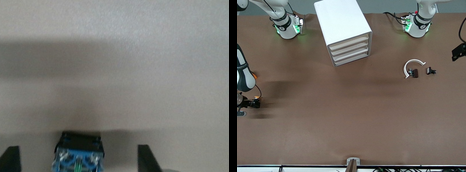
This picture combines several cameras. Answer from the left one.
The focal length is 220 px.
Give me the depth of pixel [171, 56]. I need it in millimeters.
about 173mm
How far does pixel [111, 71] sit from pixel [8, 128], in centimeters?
about 9cm
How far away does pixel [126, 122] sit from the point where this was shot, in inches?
about 7in
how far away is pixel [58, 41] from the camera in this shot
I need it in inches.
about 6in
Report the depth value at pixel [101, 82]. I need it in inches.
about 7in
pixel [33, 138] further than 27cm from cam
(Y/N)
N
